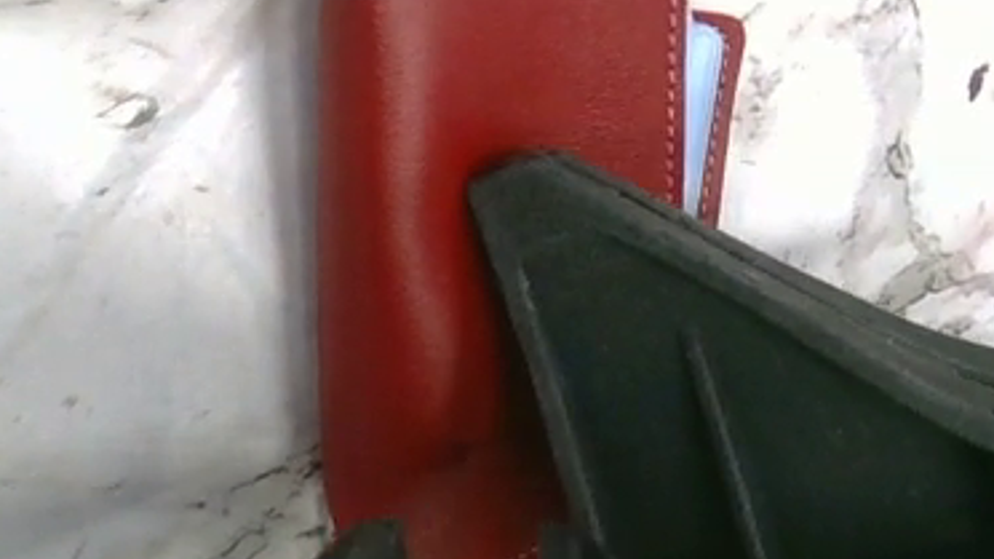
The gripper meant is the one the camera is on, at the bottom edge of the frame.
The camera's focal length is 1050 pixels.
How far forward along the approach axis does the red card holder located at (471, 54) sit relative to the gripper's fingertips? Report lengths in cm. 5.2
